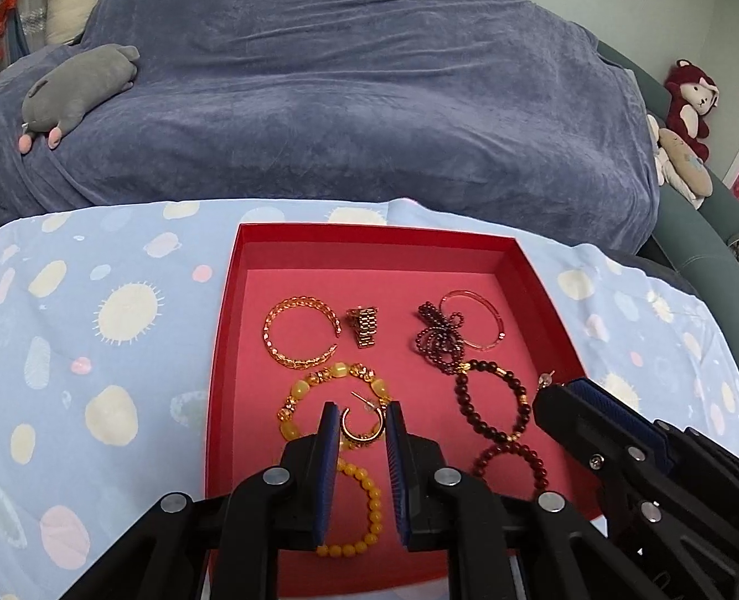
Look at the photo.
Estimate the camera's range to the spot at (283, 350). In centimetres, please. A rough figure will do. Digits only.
23
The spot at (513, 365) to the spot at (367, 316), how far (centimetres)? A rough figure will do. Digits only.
13
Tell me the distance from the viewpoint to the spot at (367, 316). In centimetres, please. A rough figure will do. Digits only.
24
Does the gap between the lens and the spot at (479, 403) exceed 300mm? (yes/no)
no
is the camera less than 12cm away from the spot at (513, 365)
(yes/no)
no
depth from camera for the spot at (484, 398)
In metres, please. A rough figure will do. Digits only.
0.23
